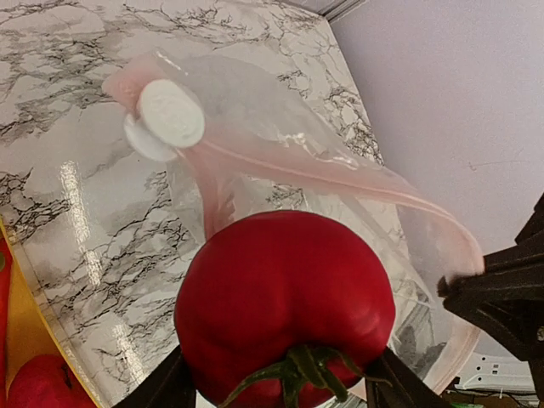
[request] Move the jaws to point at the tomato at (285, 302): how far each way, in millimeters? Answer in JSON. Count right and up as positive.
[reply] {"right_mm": 1, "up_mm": 36}
